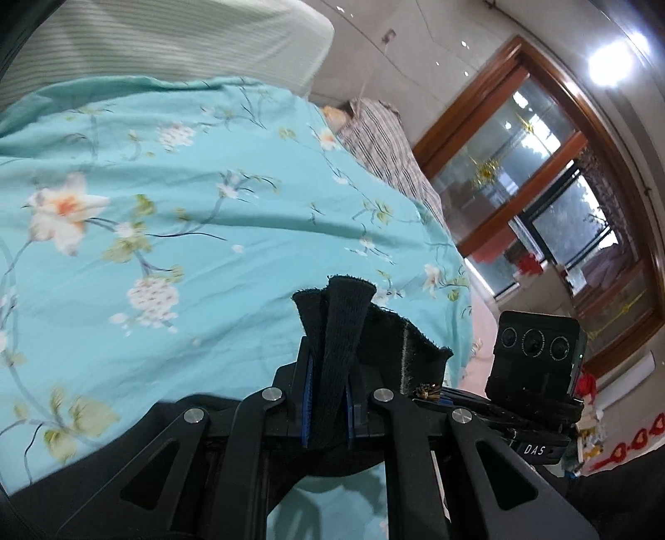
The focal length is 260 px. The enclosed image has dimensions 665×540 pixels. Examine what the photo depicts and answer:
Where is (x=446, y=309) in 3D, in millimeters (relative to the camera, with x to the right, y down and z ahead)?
(211, 52, 415)

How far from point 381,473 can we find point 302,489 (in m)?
0.082

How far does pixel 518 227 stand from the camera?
253.2 cm

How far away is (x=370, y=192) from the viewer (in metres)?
0.512

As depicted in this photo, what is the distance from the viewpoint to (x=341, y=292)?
0.091 meters

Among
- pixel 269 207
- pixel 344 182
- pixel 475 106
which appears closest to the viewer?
pixel 269 207

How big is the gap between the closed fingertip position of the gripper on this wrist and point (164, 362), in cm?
13.5

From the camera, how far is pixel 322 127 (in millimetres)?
568

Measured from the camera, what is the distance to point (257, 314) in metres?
0.234

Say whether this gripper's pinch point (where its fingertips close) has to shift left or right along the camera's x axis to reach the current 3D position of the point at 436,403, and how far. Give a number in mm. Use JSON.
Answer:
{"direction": "right", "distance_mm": 54}

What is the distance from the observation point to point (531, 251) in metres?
2.580

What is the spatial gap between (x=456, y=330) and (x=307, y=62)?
0.758 meters

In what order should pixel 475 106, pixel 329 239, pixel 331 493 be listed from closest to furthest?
pixel 331 493 → pixel 329 239 → pixel 475 106

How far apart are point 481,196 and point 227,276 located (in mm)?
2213

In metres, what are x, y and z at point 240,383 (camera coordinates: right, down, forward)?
(-0.071, 0.086, 0.193)

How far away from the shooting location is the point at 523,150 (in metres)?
1.438

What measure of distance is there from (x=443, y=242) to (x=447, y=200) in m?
1.824

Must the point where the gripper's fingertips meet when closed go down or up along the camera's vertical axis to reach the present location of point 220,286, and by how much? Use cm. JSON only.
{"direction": "up", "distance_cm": 2.8}

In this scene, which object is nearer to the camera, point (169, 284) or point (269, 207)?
point (169, 284)

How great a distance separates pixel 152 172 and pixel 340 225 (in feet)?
0.869

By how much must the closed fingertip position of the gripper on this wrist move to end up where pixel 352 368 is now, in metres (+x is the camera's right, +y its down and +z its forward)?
(0.010, -0.001, -0.038)

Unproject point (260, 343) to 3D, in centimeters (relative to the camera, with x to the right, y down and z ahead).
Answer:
(-5.9, 5.7, 22.0)

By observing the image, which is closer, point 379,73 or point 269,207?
point 269,207

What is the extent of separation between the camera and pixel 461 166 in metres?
1.784

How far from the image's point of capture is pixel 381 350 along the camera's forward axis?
0.105 meters

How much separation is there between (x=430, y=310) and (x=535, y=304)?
378.7cm

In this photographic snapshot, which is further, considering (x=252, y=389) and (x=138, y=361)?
(x=252, y=389)
